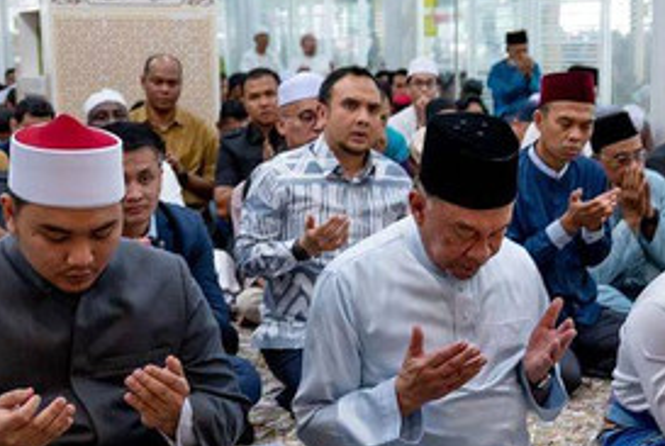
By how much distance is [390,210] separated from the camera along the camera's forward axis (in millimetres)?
4244

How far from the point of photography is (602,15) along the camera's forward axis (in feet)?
33.2

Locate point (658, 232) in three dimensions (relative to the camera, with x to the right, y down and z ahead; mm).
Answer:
(1247, 38, 5013)

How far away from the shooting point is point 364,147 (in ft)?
13.6

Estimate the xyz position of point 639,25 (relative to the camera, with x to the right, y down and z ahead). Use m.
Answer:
(2.25, -1.44, 9.71)

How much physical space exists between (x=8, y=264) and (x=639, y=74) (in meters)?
7.99

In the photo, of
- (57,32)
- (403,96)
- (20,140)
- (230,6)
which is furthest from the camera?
(230,6)

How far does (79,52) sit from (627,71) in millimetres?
4239

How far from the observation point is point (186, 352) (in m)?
2.53

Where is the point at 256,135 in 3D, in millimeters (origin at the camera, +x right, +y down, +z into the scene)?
(-343, -397, 6064)

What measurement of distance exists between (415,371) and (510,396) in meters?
0.41

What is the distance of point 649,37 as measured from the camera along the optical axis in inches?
378

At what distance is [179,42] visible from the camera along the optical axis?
320 inches

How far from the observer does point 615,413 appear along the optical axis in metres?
3.20

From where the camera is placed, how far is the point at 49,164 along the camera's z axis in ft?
7.54

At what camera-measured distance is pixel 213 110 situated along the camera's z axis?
818 cm

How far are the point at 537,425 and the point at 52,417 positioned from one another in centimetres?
230

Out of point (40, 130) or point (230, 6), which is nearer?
point (40, 130)

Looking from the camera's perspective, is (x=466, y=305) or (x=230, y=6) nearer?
(x=466, y=305)

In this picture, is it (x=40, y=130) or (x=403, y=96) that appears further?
(x=403, y=96)

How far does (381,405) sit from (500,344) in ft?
1.14

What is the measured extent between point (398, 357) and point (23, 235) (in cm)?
80

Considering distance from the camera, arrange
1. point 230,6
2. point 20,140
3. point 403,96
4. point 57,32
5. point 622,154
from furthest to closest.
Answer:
point 230,6 > point 403,96 > point 57,32 > point 622,154 > point 20,140
